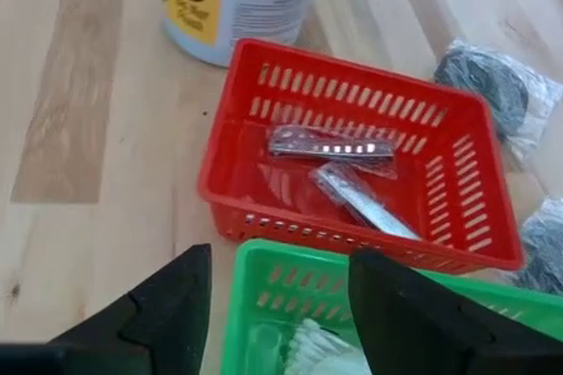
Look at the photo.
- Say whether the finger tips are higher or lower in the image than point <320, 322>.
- The finger tips are higher in the image.
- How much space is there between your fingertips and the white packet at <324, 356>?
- The white packet at <324, 356> sits 0.097 meters from the gripper's fingertips.
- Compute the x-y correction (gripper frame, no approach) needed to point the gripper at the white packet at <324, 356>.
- To line the gripper up with the white packet at <324, 356> in its own frame, it should move 0.027 meters to the right and 0.079 meters down.
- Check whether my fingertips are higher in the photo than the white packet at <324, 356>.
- Yes.
